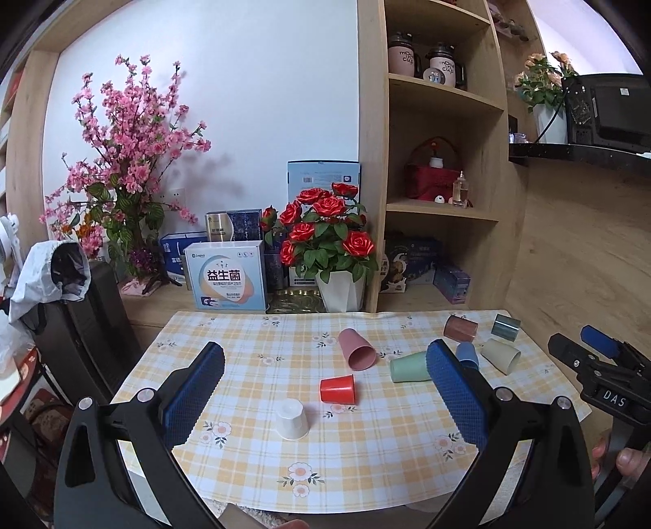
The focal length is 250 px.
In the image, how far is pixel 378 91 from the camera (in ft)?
1.829

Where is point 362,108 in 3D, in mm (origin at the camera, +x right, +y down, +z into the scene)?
(144, -604, 790)

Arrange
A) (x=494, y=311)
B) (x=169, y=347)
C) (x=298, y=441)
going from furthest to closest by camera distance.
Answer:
(x=494, y=311)
(x=169, y=347)
(x=298, y=441)

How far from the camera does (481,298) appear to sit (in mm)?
780

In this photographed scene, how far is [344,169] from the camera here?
871 millimetres

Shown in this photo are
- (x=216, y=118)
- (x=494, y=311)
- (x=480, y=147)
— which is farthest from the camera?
(x=216, y=118)

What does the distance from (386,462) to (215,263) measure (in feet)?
2.436

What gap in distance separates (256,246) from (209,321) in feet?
0.937

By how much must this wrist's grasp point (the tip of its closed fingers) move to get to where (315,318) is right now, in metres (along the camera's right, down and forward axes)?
(-0.024, 0.112, 0.636)

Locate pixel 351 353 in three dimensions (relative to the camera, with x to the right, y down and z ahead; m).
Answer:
(0.068, 0.204, 0.589)

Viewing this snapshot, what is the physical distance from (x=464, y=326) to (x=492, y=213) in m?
0.394

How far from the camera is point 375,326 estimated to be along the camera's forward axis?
721mm

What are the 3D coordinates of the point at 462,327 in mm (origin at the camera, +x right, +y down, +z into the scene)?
(391, 161, 620)

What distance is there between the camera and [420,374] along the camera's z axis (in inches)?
19.26

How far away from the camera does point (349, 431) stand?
0.400 meters

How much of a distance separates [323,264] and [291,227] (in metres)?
0.154

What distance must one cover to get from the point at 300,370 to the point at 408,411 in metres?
0.266

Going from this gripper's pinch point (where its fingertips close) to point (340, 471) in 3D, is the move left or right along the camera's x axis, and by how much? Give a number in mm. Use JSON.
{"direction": "right", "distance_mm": 29}

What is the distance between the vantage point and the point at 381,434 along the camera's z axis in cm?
38.9

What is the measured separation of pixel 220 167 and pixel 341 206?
652mm

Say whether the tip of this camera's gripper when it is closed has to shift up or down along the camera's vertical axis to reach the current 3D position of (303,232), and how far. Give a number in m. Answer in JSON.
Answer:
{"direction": "up", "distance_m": 0.128}

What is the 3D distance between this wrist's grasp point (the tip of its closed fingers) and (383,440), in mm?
387

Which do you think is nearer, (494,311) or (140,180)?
(140,180)

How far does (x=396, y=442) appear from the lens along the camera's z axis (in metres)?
0.368

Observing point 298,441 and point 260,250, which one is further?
point 260,250

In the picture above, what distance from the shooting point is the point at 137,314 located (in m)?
0.781

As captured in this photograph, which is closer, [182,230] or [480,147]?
[480,147]
